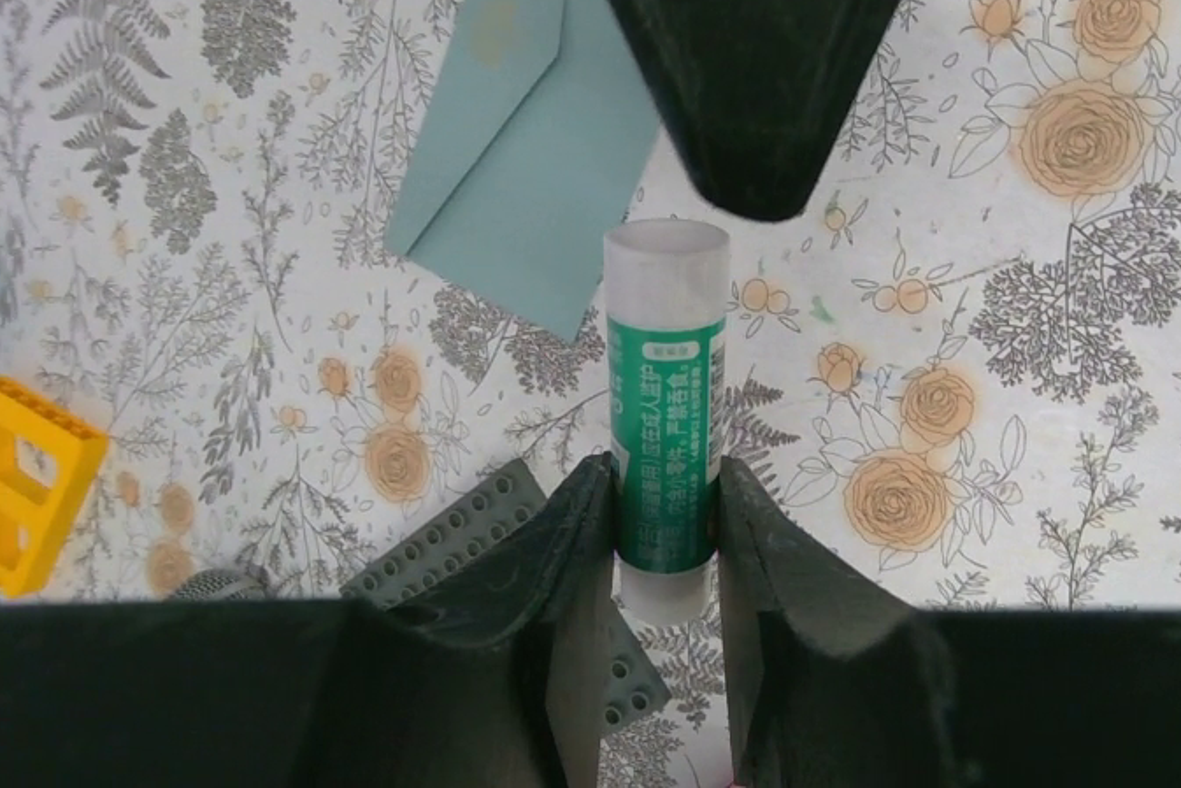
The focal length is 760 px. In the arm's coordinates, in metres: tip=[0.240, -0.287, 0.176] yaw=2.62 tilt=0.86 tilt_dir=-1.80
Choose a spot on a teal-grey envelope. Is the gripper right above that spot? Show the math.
Teal-grey envelope: pixel (518, 139)
Going straight down, the gripper lands at: (802, 397)
Offset right in the image ≈ -0.127 m
Offset up in the image ≈ 0.112 m
Image right, in the arm's axes = (cos(yaw), sin(yaw)) = (cos(2.62), sin(2.62)) = (-0.867, 0.498)
Image up, in the arm's axes = (-sin(yaw), cos(yaw)) = (-0.498, -0.867)
Move = offset right * image right + offset up * image up = -0.127 * (-0.867, 0.498) + 0.112 * (-0.498, -0.867) = (0.054, -0.160) m
Target = tip + move = (0.240, -0.287) + (0.054, -0.160) = (0.294, -0.447) m
Distance to move = sqrt(0.054^2 + (-0.160)^2) = 0.169 m
Lined up (within 0.02 m)? 0.169 >= 0.02, so no
